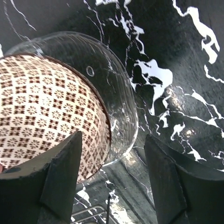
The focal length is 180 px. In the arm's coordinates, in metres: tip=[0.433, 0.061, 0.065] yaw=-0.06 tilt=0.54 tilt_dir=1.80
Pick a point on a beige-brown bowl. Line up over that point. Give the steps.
Beige-brown bowl: at (28, 103)
Spot straight below the gripper: (120, 114)
Gap right in the image ≈ -0.083 m
Gap up in the image ≈ 0.020 m
Image right, in the arm's axes = (cos(yaw), sin(yaw)) = (cos(-0.06), sin(-0.06)) = (0.998, -0.060)
Image up, in the arm's axes = (-sin(yaw), cos(yaw)) = (0.060, 0.998)
Move = gap right × image right + gap up × image up = -0.083 × (0.998, -0.060) + 0.020 × (0.060, 0.998) = (-0.082, 0.025) m
Goal = tip + move = (0.433, 0.061) + (-0.082, 0.025) = (0.351, 0.086) m
Length of the move = √((-0.082)² + 0.025²) = 0.086 m
Lined up before moving (within 0.02 m)? 0.086 ≥ 0.02, so no
